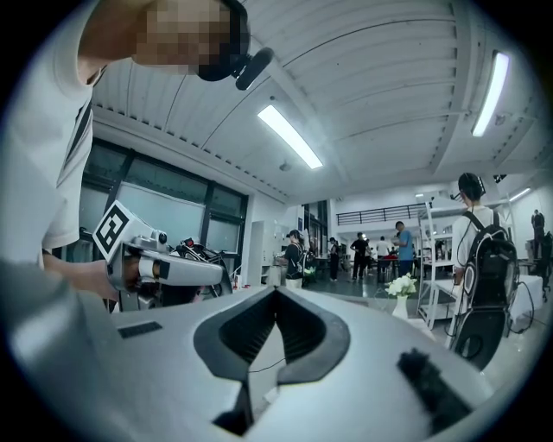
Okay, the spot at column 269, row 268 versus the spot at column 286, row 147: which one's closer to the camera? Tell me briefly.
That would be the spot at column 286, row 147.
How long would a straight line from the spot at column 381, row 305 to the spot at column 165, row 269 be? Tell me briefly.
Estimated: 3.21 meters.
Depth reading at the spot at column 385, row 277? Tell me briefly.
I'd say 3.33 meters.
How far is the spot at column 381, row 305 from where the picture was taken? Tell me briefly.
I'd say 1.90 meters.
Please tell me the depth of the spot at column 165, row 269 as seen from the camera. Tell me briefly.
0.11 meters or so.
How much further from the camera does the spot at column 323, row 175 appear to be than the spot at column 182, row 153? Tell me briefly.
Something like 1.00 meters.
How much is the distance from the spot at column 323, row 175 to the spot at column 269, row 268? Tell me briefly.
2.35 meters or so.
